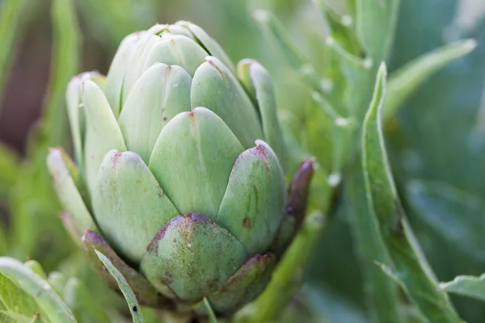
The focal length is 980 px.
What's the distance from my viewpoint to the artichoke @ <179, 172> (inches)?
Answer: 11.5 in.
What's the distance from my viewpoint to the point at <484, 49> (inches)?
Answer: 17.3 in.
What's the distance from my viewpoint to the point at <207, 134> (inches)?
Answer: 11.5 in.
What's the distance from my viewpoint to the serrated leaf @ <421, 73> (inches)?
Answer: 14.6 in.
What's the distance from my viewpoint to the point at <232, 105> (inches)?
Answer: 11.9 in.
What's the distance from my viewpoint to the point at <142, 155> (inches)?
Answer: 11.7 in.
